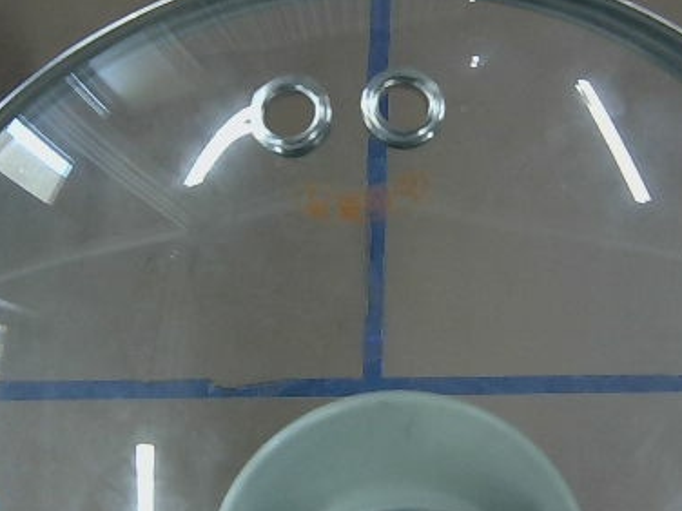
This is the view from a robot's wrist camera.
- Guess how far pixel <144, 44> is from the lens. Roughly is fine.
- Approx. 17 cm
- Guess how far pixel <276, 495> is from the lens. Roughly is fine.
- Approx. 15 cm
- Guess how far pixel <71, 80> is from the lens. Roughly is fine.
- Approx. 17 cm
